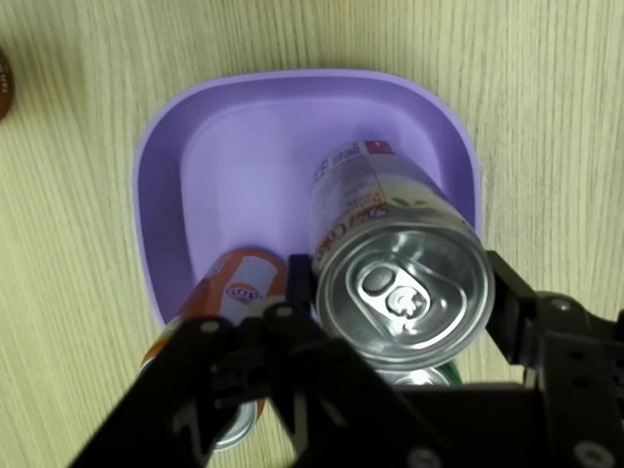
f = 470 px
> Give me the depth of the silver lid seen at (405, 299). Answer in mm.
148
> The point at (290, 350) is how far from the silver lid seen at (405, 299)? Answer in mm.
57
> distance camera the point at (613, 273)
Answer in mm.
275
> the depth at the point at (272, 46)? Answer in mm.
252
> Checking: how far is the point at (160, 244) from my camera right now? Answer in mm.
277
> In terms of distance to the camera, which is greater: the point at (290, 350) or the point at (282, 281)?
point at (282, 281)
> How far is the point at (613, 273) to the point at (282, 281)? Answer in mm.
190
